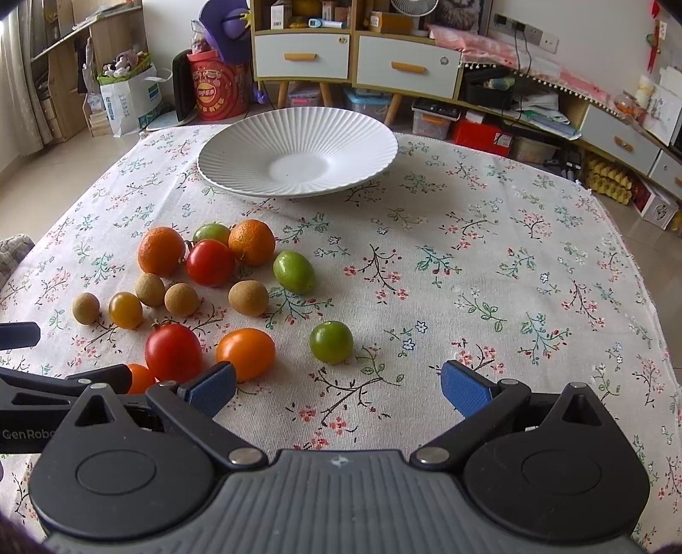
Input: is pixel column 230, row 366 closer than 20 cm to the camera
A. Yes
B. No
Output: A. Yes
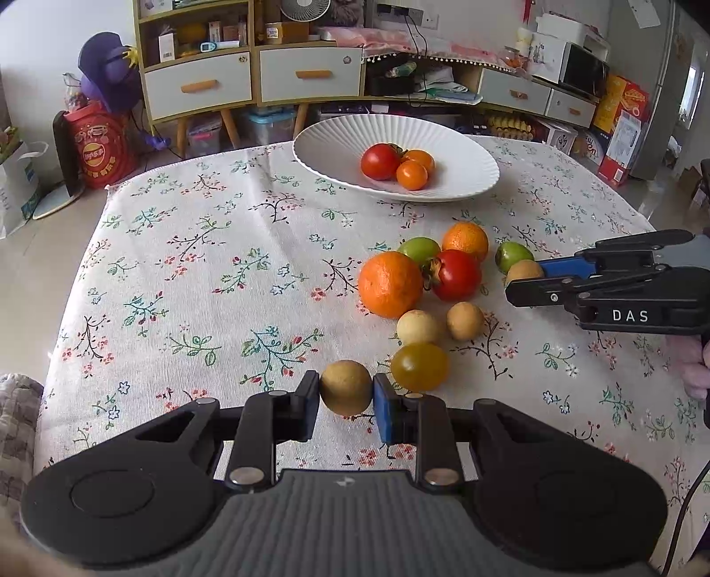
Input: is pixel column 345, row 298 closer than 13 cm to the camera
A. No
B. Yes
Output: A. No
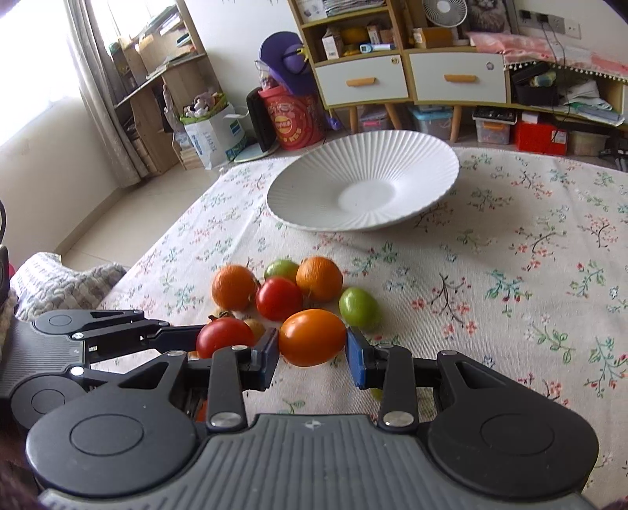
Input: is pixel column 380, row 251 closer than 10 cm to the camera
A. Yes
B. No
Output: B. No
